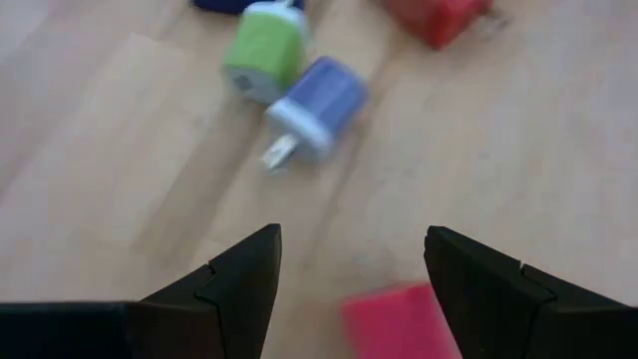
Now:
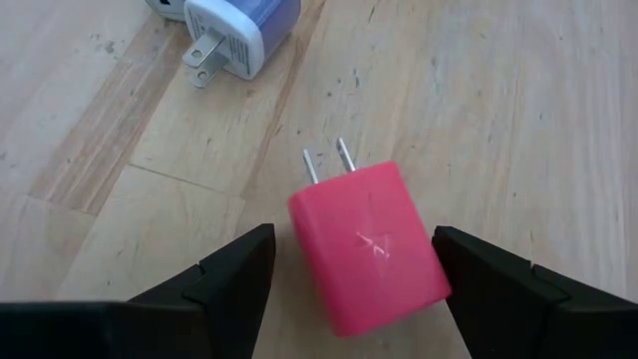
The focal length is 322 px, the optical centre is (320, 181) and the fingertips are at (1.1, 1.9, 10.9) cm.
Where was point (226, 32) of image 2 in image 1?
[302, 136]
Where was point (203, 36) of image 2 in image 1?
[282, 137]
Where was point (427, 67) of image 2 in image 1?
[475, 161]
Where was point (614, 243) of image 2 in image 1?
out of view
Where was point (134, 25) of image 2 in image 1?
[218, 99]
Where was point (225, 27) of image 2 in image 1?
[302, 134]
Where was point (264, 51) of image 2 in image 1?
[332, 145]
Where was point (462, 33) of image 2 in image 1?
[511, 130]
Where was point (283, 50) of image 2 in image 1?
[347, 136]
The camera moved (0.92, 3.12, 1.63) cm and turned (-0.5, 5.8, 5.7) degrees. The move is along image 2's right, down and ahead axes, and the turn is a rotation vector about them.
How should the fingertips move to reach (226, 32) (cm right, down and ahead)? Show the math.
Match in image 1: (302, 136)
Lens distortion: small
With the camera's turn undone = (302, 136) rotated by (0.5, -5.8, -5.7) degrees = (264, 136)
Parallax in y = 136 − 32 = 104 px
Pixels from centre = 136 − 181 = -45 px
Depth = (focal length × move down − pixels from centre × move ahead) ÷ parallax = (322 × 3.12 − (-45) × 1.63) ÷ 104 = (1004.64 − (-73.35)) ÷ 104 = 1077.99 ÷ 104 = 10.4 cm
Right of the camera = (x − centre x) × depth ÷ focal length = (226 − 320) × 10.4 ÷ 322 = -3.0 cm
Down from the camera = (y − centre y) × depth ÷ focal length = (32 − 181) × 10.4 ÷ 322 = -4.8 cm
Offset = (right, down, depth) − fingertips = (-3.0, -4.8, 10.4) − (1.1, 1.9, 10.9) = (-4.1, -6.7, -0.5) cm
Between the fingers? no
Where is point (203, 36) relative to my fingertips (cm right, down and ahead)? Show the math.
Match in image 1: (282, 137)
Lens distortion: small
With the camera's turn undone = (282, 137) rotated by (0.5, -5.8, -5.7) degrees = (244, 139)
Parallax in y = 139 − 36 = 103 px
Pixels from centre = 139 − 181 = -42 px
Depth = (focal length × move down − pixels from centre × move ahead) ÷ parallax = (322 × 3.12 − (-42) × 1.63) ÷ 103 = (1004.64 − (-68.46)) ÷ 103 = 1073.1 ÷ 103 = 10.4 cm
Right of the camera = (x − centre x) × depth ÷ focal length = (203 − 320) × 10.4 ÷ 322 = -3.8 cm
Down from the camera = (y − centre y) × depth ÷ focal length = (36 − 181) × 10.4 ÷ 322 = -4.7 cm
Offset = (right, down, depth) − fingertips = (-3.8, -4.7, 10.4) − (1.1, 1.9, 10.9) = (-4.9, -6.6, -0.5) cm
Between the fingers? no
